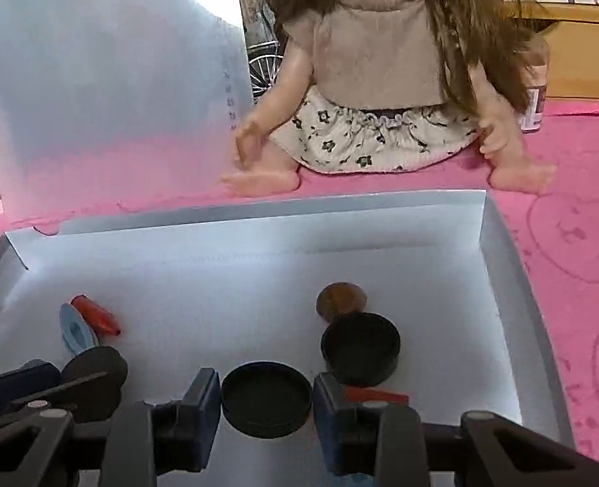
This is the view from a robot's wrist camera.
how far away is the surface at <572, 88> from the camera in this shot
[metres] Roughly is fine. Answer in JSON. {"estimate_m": 0.36}
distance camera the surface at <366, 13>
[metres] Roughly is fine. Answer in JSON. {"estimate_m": 0.28}
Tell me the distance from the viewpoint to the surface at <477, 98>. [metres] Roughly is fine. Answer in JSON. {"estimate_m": 0.28}
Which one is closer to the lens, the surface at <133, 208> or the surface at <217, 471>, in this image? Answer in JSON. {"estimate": "surface at <217, 471>"}
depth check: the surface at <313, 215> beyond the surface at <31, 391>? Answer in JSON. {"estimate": true}
